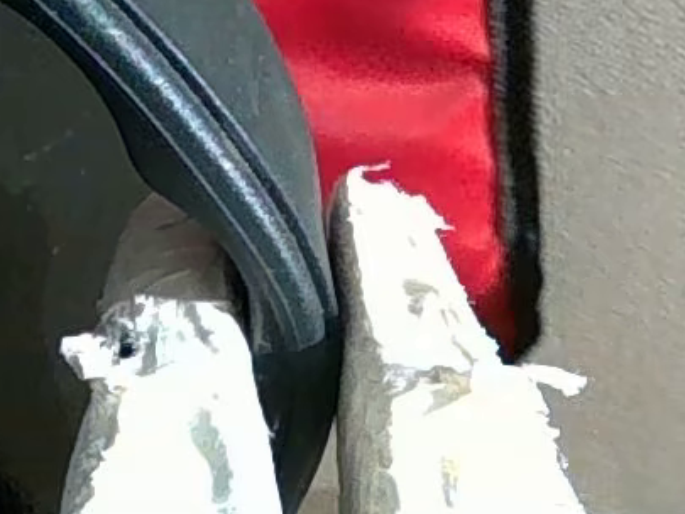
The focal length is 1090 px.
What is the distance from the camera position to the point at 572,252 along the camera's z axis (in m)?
0.292

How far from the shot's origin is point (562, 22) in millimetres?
261

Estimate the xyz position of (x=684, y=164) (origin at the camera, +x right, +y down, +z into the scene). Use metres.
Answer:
(0.080, -0.022, 0.273)

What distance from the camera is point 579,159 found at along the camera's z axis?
0.278 meters

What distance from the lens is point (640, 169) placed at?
0.906ft

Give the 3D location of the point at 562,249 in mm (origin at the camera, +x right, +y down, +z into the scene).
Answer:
(56, -2, 291)

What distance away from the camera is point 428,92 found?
0.889 ft

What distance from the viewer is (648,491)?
1.070 feet

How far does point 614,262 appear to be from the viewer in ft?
0.952

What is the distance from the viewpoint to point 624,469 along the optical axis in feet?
1.061

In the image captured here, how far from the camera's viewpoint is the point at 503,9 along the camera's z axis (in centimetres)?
26.1
